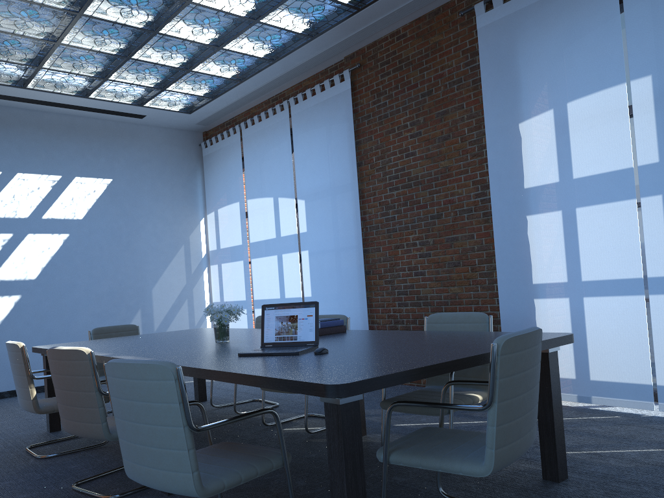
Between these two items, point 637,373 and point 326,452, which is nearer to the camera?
point 326,452

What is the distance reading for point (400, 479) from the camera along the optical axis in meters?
3.41

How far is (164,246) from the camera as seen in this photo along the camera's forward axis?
9336 mm

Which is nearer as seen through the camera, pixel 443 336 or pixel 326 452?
pixel 443 336

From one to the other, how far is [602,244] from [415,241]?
2.08m

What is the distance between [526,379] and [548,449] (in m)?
0.98

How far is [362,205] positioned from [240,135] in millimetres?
3061

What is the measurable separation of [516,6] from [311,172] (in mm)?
3242

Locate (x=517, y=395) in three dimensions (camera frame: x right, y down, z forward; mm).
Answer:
(776, 517, 2408)

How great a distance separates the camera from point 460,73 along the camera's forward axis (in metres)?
5.81

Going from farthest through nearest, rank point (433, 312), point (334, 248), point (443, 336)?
point (334, 248), point (433, 312), point (443, 336)

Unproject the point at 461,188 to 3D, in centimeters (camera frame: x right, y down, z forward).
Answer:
(132, -85, 585)

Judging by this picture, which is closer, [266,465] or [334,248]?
[266,465]

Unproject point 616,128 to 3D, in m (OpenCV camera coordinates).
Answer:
(2.27, -1.14, 4.59)

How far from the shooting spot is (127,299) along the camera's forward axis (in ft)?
29.1

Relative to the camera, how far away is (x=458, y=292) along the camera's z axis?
5.93 meters

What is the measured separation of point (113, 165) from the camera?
8888 mm

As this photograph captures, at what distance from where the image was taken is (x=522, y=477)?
3.30 meters

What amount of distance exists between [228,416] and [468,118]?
3765mm

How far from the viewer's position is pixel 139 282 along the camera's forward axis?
9030 millimetres

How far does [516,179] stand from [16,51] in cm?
552

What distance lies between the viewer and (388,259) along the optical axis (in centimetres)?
666

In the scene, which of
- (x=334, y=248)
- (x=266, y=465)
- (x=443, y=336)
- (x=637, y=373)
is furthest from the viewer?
(x=334, y=248)
